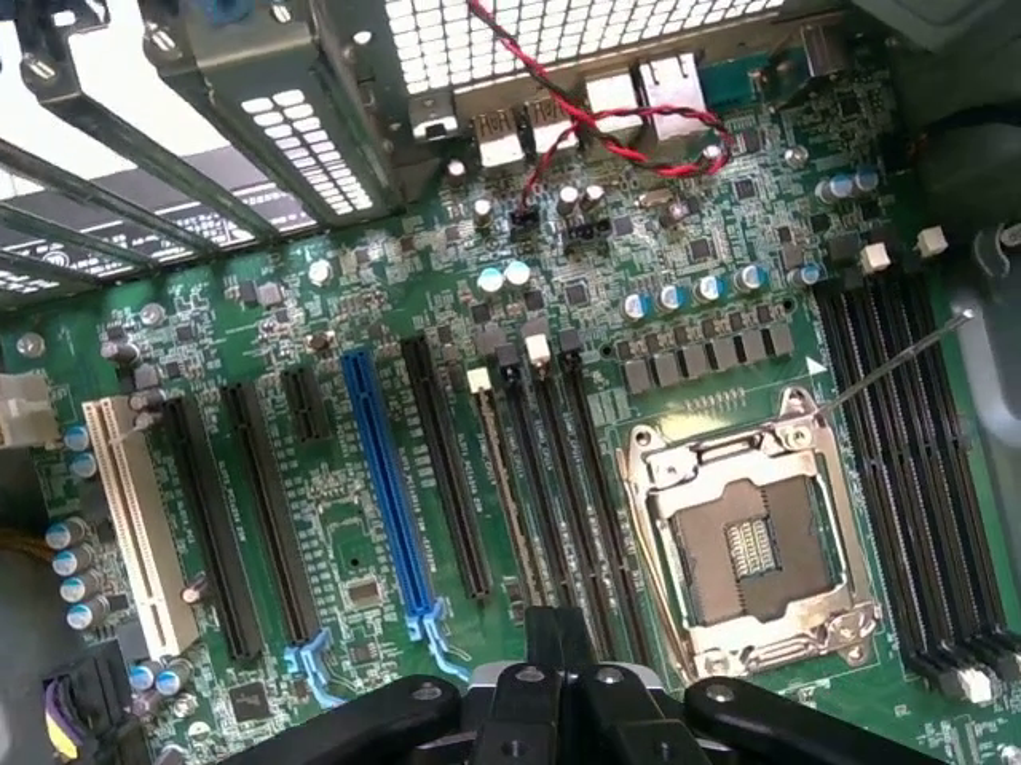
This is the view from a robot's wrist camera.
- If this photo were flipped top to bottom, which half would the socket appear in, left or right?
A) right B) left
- A)
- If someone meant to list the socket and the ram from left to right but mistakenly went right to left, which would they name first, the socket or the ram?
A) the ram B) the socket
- B)
